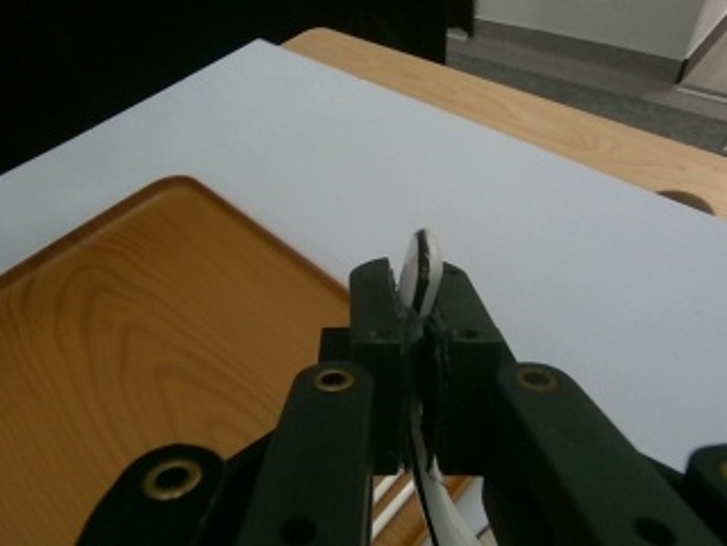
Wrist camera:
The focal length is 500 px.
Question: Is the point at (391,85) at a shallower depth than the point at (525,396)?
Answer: nope

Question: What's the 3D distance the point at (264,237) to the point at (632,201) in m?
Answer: about 0.288 m

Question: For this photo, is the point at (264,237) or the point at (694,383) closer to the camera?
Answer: the point at (694,383)

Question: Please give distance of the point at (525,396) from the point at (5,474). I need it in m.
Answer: about 0.351 m

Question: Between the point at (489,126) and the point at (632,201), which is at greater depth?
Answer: the point at (489,126)

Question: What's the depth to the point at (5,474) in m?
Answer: about 0.299 m

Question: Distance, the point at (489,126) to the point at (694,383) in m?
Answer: about 0.309 m

